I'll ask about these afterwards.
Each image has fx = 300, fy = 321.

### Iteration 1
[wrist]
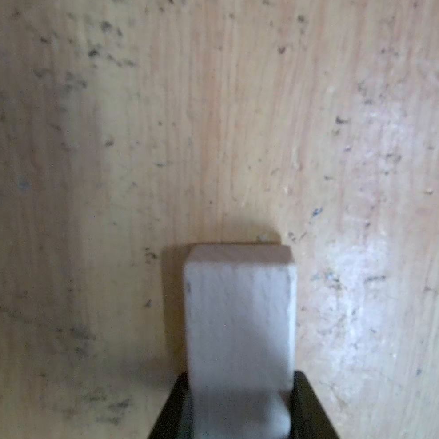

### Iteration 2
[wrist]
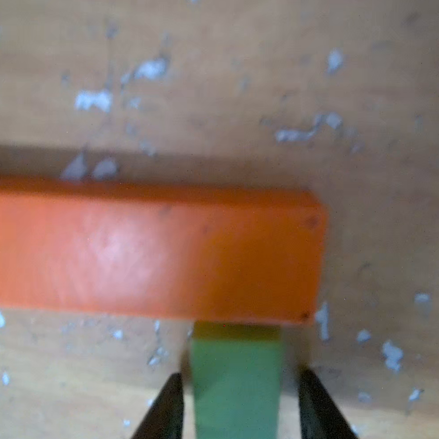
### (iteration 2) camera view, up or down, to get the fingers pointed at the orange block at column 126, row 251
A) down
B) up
B

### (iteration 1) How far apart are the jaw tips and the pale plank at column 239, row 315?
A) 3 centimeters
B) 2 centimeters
A

